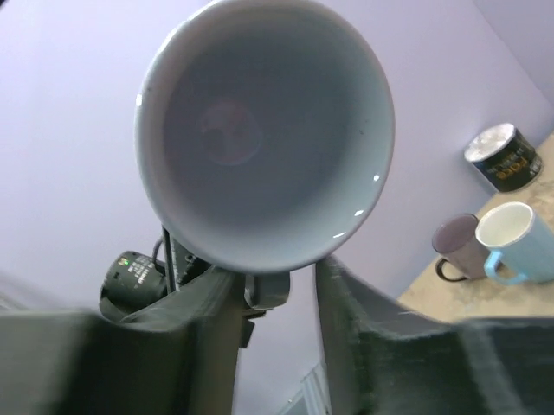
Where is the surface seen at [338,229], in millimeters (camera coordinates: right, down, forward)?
(18, 6, 114)

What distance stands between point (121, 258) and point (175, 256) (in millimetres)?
101

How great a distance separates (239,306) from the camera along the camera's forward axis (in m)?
0.118

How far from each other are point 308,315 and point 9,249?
0.624 meters

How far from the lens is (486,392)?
1.18 inches

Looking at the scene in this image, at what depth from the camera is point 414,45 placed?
0.666 metres

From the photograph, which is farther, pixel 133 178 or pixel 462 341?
pixel 133 178

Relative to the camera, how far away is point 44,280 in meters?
0.681

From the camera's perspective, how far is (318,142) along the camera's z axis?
0.125 m

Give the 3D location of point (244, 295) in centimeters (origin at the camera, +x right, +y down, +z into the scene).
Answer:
(-1.5, 3.2, 13.2)

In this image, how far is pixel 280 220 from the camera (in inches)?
4.86

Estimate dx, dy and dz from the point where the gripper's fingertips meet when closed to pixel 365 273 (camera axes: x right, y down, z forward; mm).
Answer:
(184, 118, 609)

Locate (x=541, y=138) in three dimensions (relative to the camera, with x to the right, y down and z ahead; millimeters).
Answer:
(547, -158, 715)

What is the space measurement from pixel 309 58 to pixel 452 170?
0.716 metres

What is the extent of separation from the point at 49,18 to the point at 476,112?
0.836 meters

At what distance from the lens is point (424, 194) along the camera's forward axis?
735mm

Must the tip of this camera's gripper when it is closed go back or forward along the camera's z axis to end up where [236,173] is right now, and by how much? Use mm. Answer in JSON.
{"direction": "back", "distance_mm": 23}

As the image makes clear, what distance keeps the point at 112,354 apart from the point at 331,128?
0.102 metres

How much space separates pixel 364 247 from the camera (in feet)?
2.445

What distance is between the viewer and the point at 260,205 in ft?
0.411

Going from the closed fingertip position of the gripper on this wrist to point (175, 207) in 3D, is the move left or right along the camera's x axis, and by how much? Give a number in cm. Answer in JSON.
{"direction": "left", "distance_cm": 3.1}

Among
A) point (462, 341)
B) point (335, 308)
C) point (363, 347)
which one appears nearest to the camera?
point (462, 341)

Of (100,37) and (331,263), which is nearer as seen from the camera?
(331,263)

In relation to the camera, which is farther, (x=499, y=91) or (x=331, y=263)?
(x=499, y=91)

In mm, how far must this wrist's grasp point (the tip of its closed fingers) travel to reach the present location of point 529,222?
454

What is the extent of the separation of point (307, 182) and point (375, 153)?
2.7 cm

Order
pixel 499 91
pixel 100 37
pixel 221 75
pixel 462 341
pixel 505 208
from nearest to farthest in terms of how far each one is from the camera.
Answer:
1. pixel 462 341
2. pixel 221 75
3. pixel 505 208
4. pixel 100 37
5. pixel 499 91
